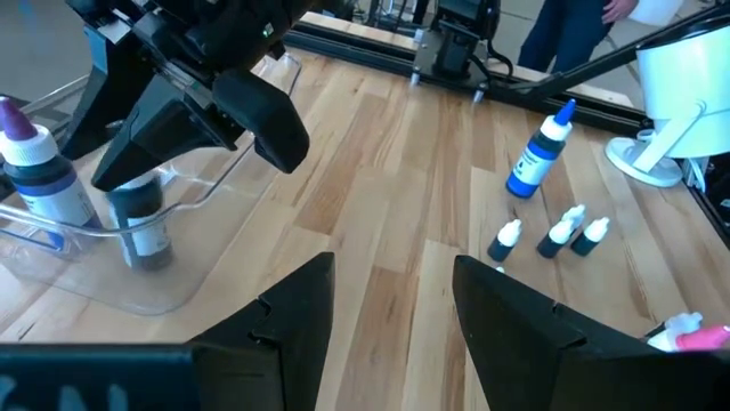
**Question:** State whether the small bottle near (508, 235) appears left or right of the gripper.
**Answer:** right

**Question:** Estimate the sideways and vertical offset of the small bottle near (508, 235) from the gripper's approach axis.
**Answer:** 12.0 cm to the right; 8.5 cm down

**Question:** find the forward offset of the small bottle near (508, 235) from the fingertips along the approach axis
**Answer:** 21.8 cm

